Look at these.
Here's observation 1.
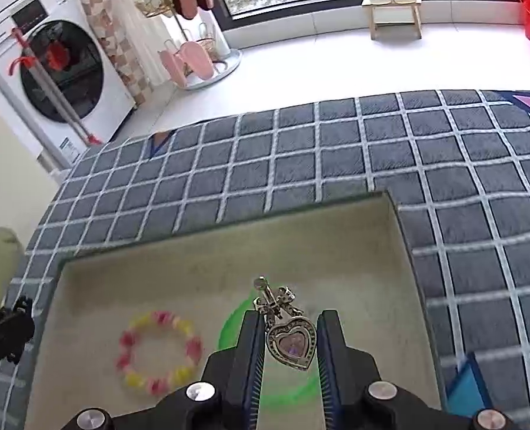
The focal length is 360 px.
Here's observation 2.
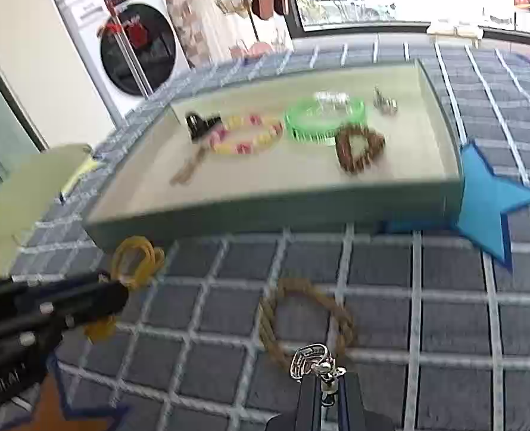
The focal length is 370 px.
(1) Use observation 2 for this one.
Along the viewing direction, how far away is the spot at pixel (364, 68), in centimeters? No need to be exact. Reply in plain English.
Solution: The z-distance from the camera to the spot at pixel (364, 68) is 35 centimetres.
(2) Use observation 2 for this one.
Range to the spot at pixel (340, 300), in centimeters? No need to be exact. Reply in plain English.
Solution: The spot at pixel (340, 300) appears at a camera distance of 20 centimetres.
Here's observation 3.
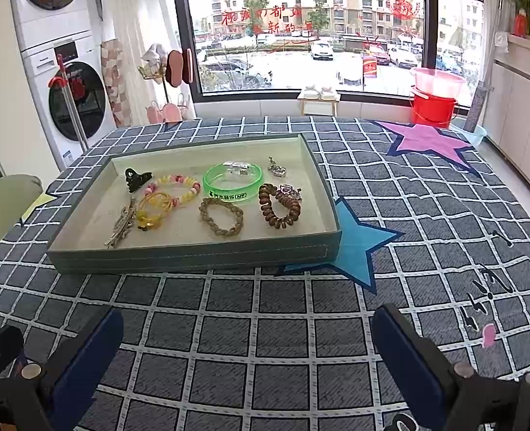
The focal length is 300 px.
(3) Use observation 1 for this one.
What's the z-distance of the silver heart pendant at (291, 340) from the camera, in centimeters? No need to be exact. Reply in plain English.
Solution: Along the camera's viewing axis, the silver heart pendant at (291, 340) is 12 centimetres out.
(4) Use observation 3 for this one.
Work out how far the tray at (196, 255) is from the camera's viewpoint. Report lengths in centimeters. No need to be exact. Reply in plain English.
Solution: The z-distance from the camera to the tray at (196, 255) is 25 centimetres.
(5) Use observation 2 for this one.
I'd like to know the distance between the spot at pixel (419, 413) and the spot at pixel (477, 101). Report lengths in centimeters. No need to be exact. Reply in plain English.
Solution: The segment joining the spot at pixel (419, 413) and the spot at pixel (477, 101) has a length of 31 centimetres.
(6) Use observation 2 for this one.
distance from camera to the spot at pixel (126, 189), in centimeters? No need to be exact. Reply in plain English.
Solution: Measured from the camera, the spot at pixel (126, 189) is 34 centimetres away.
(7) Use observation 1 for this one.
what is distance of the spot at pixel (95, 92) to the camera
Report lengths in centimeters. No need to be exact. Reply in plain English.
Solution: The camera sees the spot at pixel (95, 92) at a depth of 154 centimetres.
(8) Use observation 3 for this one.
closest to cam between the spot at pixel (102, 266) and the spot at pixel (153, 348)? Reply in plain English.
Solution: Checking the spot at pixel (102, 266) against the spot at pixel (153, 348), the one with less depth is the spot at pixel (153, 348).
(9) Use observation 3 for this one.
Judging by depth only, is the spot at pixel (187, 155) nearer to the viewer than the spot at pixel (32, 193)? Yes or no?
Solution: yes
